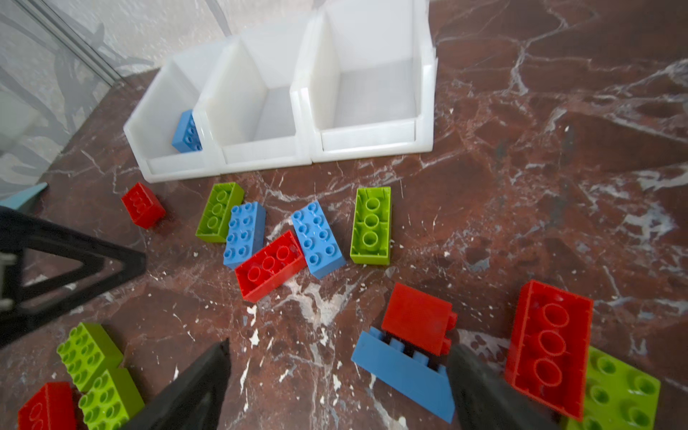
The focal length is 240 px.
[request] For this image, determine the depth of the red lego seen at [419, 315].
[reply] 16.3 centimeters
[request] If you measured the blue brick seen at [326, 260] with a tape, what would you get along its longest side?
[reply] 6.6 centimeters
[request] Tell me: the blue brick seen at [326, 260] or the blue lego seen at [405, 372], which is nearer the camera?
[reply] The blue lego
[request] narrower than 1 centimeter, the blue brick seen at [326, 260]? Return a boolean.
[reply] False
